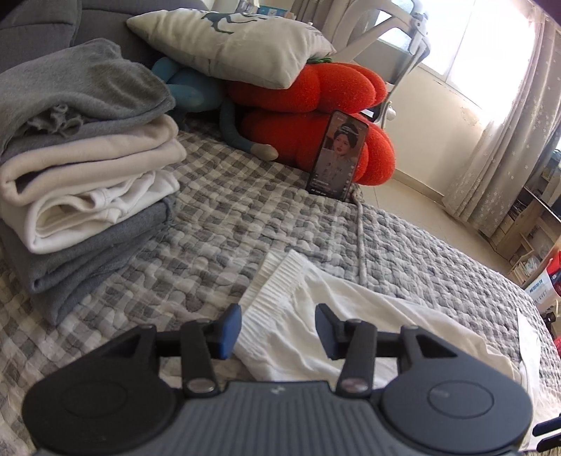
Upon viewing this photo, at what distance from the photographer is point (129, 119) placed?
0.607 feet

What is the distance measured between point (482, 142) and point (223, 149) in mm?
2342

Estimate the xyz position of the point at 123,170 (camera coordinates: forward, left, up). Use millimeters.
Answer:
(189, 130, 66)

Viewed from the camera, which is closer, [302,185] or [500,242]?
[302,185]

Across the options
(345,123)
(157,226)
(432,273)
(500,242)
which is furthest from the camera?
(500,242)

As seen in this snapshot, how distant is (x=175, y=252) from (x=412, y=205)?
2009 mm

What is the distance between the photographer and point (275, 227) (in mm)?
347

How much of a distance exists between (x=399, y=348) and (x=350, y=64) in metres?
0.635

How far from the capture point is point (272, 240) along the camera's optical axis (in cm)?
32.7

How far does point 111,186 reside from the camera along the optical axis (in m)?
0.195

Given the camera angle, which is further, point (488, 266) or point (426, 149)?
point (426, 149)

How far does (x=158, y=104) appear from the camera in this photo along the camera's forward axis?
0.210m

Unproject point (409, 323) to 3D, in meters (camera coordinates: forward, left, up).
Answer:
(0.241, -0.139, -0.080)

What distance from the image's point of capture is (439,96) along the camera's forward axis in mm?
1687

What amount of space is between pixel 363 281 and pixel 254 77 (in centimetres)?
36.6

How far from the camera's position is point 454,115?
172.6 centimetres

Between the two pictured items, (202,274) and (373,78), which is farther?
(373,78)

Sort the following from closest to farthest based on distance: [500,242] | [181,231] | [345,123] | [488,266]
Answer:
[181,231]
[345,123]
[488,266]
[500,242]

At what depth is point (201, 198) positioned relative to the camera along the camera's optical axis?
34.3 cm

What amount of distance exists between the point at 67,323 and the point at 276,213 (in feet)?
0.978

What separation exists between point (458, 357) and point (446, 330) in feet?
0.783

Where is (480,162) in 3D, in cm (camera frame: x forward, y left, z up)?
(165.9, -174.6, 72.8)

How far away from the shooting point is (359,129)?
0.430 m
